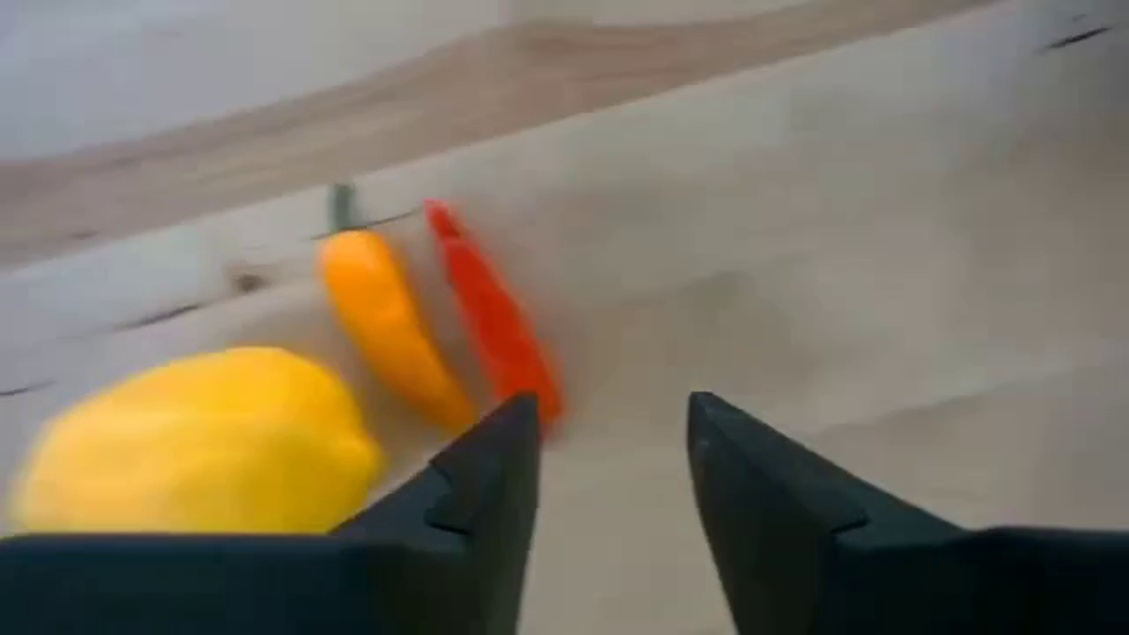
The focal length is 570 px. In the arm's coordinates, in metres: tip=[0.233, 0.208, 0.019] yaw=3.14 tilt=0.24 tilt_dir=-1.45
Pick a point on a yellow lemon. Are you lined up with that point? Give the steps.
Yellow lemon: pixel (221, 447)
Going straight down, the gripper lands at: (613, 384)
Error right in the image ≈ -0.074 m
Error up in the image ≈ -0.003 m
Image right, in the arm's axes = (cos(yaw), sin(yaw)) = (cos(3.14), sin(3.14)) = (-1.000, 0.002)
Image up, in the arm's axes = (-sin(yaw), cos(yaw)) = (-0.002, -1.000)
Move = error right * image right + error up * image up = -0.074 * (-1.000, 0.002) + (-0.003) * (-0.002, -1.000) = (0.074, 0.003) m
New position = tip + move = (0.233, 0.208) + (0.074, 0.003) = (0.307, 0.211) m
Length of the move = sqrt(0.074^2 + 0.003^2) = 0.074 m
Lined up (within 0.02 m)? 0.074 >= 0.02, so no
